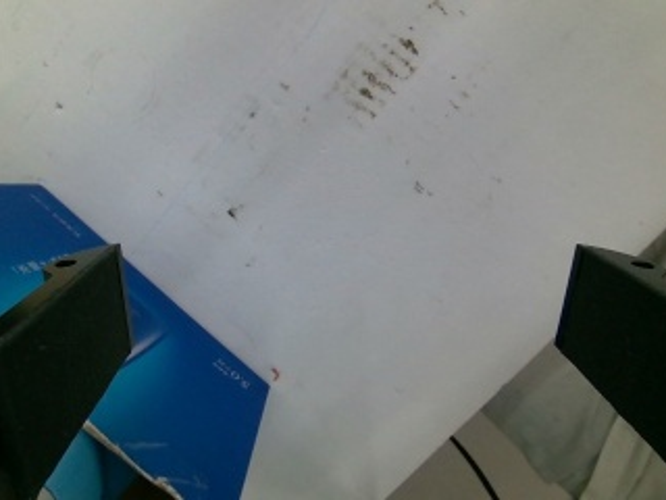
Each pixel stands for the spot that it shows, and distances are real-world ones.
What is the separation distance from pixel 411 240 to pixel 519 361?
13.4 centimetres

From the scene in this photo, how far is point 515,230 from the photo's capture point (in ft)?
1.173

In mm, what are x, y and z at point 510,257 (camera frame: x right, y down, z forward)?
(138, 6, 361)

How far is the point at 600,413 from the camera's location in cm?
49.8

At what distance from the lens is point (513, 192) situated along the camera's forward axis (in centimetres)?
35.3

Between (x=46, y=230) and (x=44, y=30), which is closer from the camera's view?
(x=46, y=230)

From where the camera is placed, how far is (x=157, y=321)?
31.2 cm

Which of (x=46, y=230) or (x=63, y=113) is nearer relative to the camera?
(x=46, y=230)

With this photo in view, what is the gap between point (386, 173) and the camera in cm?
34.7

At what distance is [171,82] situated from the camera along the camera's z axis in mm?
332

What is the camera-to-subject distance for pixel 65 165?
0.339 metres

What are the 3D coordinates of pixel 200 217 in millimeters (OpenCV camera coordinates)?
(-104, -25, 349)

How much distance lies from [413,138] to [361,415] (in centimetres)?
22.8

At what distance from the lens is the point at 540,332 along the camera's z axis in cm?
37.2

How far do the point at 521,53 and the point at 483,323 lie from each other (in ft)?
0.675

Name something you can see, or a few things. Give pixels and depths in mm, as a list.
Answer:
- box [165,384]: 264 mm

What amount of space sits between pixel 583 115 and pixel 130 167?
345 millimetres

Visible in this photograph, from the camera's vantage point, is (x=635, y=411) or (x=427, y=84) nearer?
(x=635, y=411)
